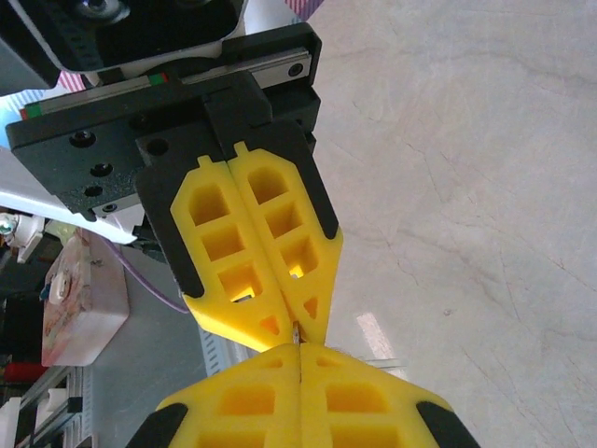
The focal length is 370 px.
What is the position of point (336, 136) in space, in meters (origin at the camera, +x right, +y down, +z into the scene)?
(0.055, -0.115, 0.478)

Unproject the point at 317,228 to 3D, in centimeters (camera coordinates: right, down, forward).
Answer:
(0.7, 0.1, 11.0)

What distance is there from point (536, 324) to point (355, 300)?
0.16 meters

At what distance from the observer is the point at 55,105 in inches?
3.95

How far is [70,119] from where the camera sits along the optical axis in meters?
0.10

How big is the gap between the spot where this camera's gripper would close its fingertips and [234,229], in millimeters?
40

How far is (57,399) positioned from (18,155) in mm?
924

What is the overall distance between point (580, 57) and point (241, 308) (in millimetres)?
374

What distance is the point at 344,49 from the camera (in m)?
0.52

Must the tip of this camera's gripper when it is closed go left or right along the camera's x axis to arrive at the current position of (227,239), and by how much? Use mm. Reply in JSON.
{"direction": "left", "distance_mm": 21}

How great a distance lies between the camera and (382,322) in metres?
0.36

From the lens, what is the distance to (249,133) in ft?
0.36

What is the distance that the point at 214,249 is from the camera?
0.11 m

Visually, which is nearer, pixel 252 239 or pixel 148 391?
pixel 252 239

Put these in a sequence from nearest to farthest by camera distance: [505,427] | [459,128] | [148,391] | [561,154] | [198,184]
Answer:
[198,184] < [505,427] < [561,154] < [459,128] < [148,391]

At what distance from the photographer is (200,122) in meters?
0.11

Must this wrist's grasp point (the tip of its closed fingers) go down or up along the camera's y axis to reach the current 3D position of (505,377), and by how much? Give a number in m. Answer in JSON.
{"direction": "down", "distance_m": 0.081}

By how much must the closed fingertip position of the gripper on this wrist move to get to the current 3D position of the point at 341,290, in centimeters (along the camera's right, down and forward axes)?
(5.1, 3.6, 30.8)

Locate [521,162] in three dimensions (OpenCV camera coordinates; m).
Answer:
(0.198, -0.054, 0.317)

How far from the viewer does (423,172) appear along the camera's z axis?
0.38 m

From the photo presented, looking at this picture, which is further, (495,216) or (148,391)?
(148,391)

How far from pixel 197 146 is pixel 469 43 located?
39.4cm

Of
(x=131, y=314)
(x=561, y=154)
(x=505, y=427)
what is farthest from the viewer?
(x=131, y=314)

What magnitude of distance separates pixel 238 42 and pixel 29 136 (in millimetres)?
68

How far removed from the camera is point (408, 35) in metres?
0.45

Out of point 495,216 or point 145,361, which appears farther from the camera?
point 145,361

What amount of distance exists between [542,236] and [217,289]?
29.0cm
